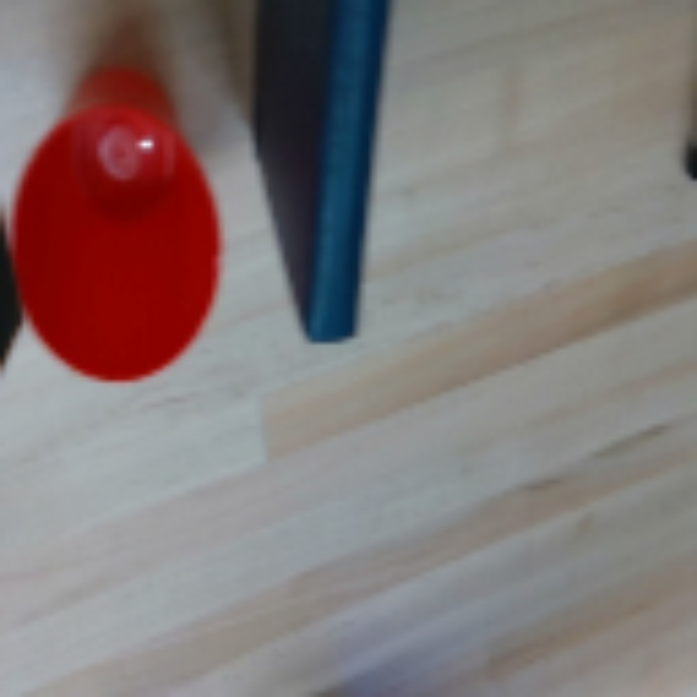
Give the pixel coordinates of a red cup. If something is missing from the image, reply N/A.
[117, 242]

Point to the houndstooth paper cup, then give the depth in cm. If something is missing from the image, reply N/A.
N/A

